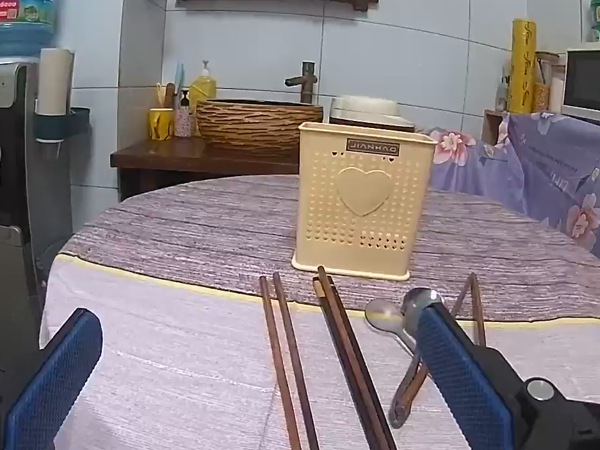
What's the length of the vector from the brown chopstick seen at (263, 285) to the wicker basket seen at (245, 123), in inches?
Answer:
27.8 in
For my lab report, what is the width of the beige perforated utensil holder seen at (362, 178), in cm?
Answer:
12.9 cm
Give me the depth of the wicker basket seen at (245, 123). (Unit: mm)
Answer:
1025 mm
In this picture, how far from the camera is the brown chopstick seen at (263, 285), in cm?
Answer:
37.7 cm
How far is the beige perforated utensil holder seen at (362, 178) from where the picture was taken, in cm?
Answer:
38.3 cm
